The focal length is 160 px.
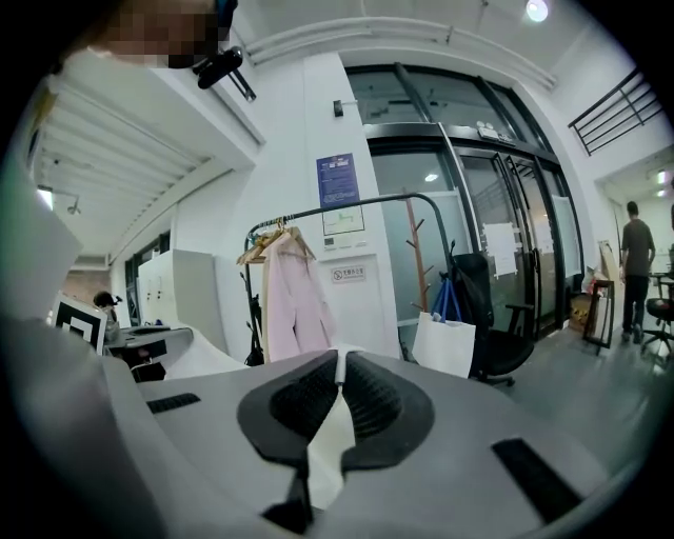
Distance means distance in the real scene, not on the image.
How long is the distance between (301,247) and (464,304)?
0.848 meters

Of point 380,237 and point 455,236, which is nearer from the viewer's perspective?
point 380,237

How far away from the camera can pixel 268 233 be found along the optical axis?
78.0 cm

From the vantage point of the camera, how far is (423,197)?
2.238 ft

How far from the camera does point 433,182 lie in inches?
57.44

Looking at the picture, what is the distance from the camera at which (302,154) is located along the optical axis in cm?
118.0

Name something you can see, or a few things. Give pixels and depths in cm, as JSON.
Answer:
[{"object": "pink garment", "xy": [291, 300], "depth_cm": 60.3}]

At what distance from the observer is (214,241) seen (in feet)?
4.241

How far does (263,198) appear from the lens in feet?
4.016

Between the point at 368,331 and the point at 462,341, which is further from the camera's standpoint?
the point at 368,331

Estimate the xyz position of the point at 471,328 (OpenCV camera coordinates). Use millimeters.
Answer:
(518, 230, 513)

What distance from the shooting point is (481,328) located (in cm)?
52.6

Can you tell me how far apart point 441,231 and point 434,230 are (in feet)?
2.861

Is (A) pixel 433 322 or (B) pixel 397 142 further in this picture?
(B) pixel 397 142

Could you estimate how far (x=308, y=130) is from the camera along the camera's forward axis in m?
1.174

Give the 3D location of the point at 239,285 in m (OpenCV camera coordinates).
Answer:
(-0.888, 0.125, 1.245)

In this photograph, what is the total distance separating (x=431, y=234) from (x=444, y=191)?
1.869 ft

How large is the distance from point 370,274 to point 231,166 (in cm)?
161.4
